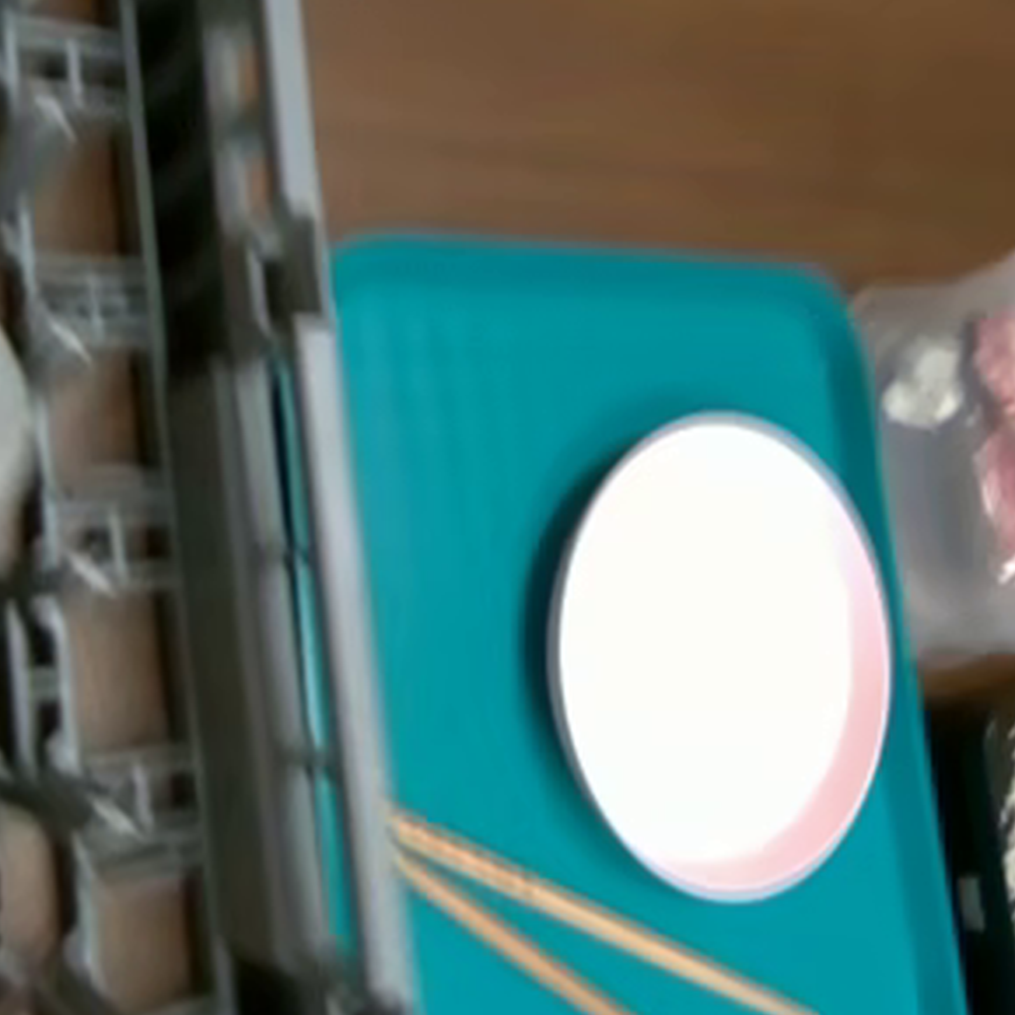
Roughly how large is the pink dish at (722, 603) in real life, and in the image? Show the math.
True size ≈ 19.1 cm
Edges: (722, 414), (722, 897)
Apparent size = 897 - 414 = 483 px
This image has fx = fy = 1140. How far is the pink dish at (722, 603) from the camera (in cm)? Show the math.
Distance from the camera = focal length × true size / apparent size = 1140 × 19.1 / 483 = 45.1 cm
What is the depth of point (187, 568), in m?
0.325
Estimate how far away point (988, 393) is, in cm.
54.0
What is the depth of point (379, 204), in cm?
41.3
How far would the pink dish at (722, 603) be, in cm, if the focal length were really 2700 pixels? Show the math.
Distance from the camera = focal length × true size / apparent size = 2700 × 19.1 / 483 = 106.8 cm
